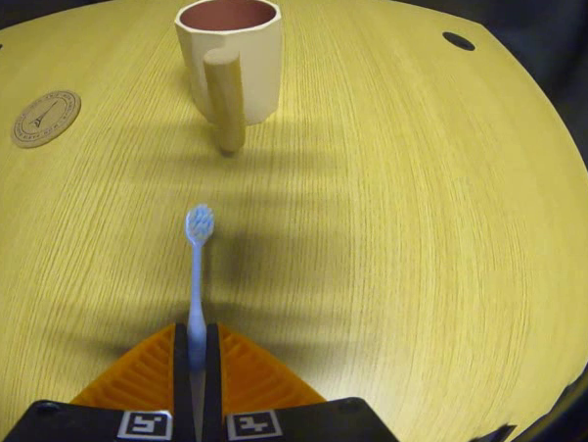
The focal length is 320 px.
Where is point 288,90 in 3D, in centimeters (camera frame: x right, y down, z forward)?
(0.1, -13.6, 27.5)

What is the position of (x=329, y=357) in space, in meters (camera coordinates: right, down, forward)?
(0.028, 0.095, 0.182)

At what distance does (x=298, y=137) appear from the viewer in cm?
25.0

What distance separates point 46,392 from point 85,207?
170 mm

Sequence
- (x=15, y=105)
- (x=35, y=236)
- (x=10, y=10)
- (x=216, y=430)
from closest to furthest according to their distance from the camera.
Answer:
(x=216, y=430) → (x=35, y=236) → (x=15, y=105) → (x=10, y=10)

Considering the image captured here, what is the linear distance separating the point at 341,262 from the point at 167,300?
0.380 feet

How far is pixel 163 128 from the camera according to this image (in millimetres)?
244

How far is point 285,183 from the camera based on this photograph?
230 millimetres

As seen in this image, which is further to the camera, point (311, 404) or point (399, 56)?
point (399, 56)

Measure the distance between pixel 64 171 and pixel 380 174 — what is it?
0.27 metres

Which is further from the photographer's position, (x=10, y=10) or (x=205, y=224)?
(x=10, y=10)

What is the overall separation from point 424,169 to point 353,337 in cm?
15.7

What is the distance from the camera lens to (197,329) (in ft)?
0.45

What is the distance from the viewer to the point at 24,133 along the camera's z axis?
0.750 ft

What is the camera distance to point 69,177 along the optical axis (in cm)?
21.4

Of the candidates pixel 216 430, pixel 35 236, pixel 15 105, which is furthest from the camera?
pixel 15 105

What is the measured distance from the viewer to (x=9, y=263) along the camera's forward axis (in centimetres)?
17.4

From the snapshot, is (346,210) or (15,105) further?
(15,105)

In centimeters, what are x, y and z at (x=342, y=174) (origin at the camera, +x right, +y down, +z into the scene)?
(3.9, -3.8, 23.8)

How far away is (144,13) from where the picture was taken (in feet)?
1.14

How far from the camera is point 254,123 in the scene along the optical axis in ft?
0.83

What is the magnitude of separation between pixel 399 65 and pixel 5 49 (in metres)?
0.66

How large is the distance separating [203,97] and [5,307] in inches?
9.98
